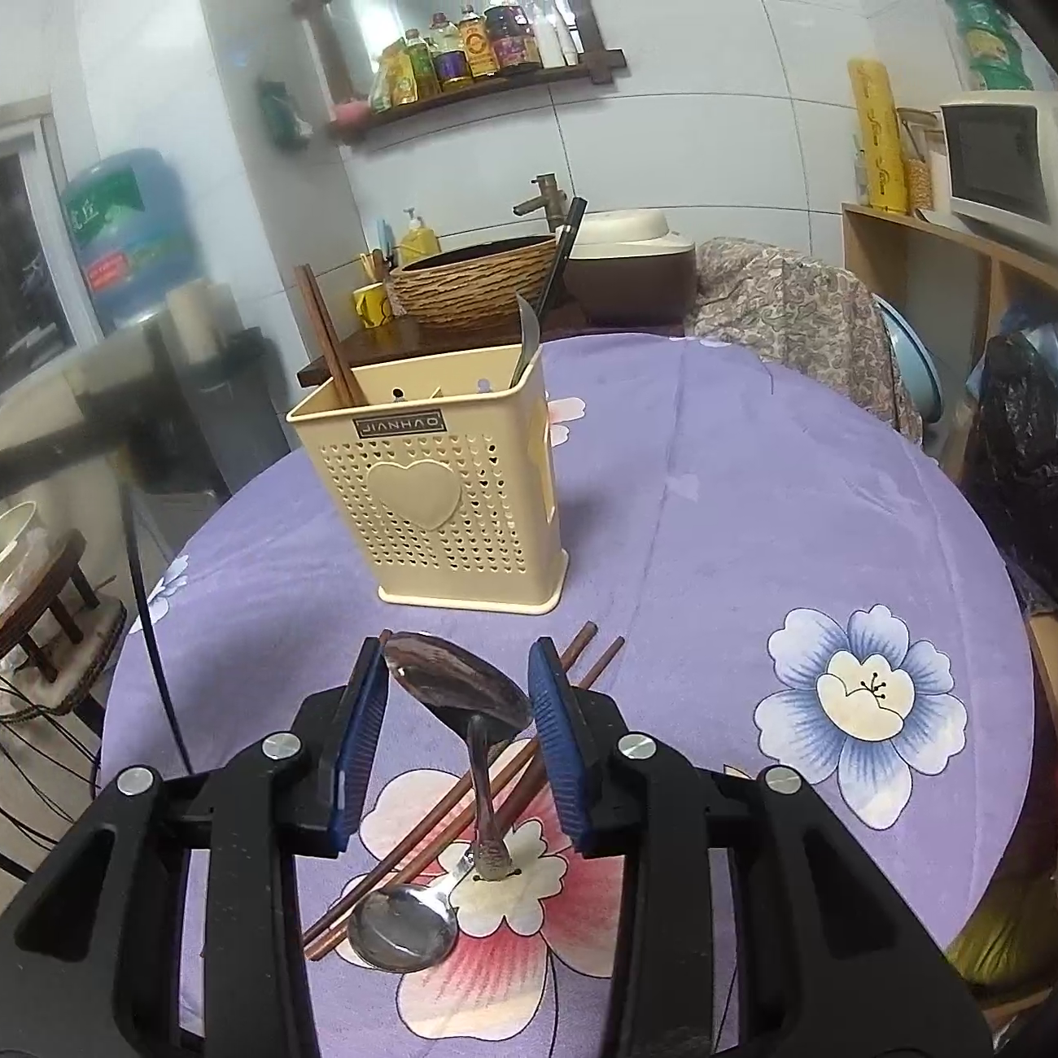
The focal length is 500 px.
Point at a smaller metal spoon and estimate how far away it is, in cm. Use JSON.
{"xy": [400, 931], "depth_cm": 16.1}
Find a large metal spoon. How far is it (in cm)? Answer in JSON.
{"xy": [467, 692], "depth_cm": 12.5}
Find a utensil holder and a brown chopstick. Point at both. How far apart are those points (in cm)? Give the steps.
Utensil holder: pixel (440, 483), depth ~ 27.2 cm
Brown chopstick: pixel (580, 640), depth ~ 28.6 cm
Difference across the image ~ 12.3 cm
Depth difference = 28.6 - 27.2 = 1.4 cm
Distance = sqrt(difference across the image**2 + depth difference**2) = sqrt(12.3**2 + 1.4**2) = 12.4 cm
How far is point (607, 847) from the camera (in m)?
0.061
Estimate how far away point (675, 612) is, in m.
0.287
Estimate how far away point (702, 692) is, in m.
0.239
